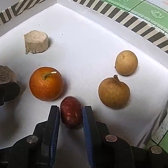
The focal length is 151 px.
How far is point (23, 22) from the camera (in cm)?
21.9
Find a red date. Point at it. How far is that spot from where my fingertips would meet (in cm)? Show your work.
Where the fingertips would meet: at (70, 113), depth ~ 12.9 cm
Red date: at (71, 115), depth ~ 11.8 cm
Forward = object depth - fingertip depth = 11.8 - 12.9 = -1.1 cm
Right of the fingertips ~ 0.0 cm
Down from the fingertips ~ -0.1 cm
Straight-line distance = sqrt(forward**2 + right**2 + down**2) = sqrt((-1.1)**2 + 0.0**2 + (-0.1)**2) = 1.1 cm
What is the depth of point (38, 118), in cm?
13.4
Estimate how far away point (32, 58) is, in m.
0.177
